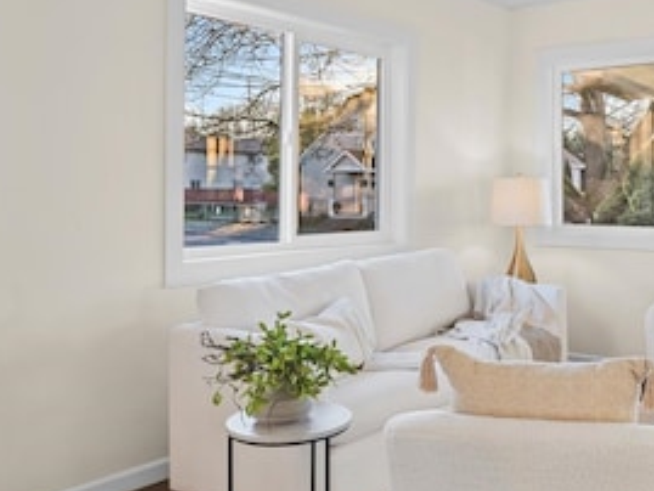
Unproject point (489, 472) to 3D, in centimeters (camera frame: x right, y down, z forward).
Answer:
(34, 46, 161)

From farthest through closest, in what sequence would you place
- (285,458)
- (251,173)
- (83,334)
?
(251,173)
(83,334)
(285,458)

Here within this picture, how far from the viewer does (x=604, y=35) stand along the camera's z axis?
4.83 m

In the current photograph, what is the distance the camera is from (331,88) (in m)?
4.37

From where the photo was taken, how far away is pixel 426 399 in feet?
10.2

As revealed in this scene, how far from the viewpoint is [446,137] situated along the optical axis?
487cm

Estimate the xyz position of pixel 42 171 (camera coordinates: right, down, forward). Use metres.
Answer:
(-1.00, -0.28, 3.09)

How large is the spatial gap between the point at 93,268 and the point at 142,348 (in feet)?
1.31

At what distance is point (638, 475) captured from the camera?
59.6 inches

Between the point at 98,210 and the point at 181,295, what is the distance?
1.72 feet

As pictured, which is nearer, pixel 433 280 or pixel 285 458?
pixel 285 458

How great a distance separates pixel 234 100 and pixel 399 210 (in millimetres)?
1243

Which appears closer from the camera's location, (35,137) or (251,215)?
(35,137)

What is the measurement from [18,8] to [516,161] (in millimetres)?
3394

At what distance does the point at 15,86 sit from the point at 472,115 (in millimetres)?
2905

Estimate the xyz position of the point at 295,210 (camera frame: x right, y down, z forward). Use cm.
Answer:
(-14, -19, 420)

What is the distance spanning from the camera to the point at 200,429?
3.02 meters

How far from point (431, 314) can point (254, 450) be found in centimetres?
142

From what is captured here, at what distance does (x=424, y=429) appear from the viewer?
5.58ft

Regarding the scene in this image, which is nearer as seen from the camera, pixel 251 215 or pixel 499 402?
pixel 499 402

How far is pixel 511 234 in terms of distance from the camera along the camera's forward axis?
544 cm

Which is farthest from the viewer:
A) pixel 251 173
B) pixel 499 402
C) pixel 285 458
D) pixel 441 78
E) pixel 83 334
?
pixel 441 78

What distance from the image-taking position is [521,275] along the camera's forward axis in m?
4.86
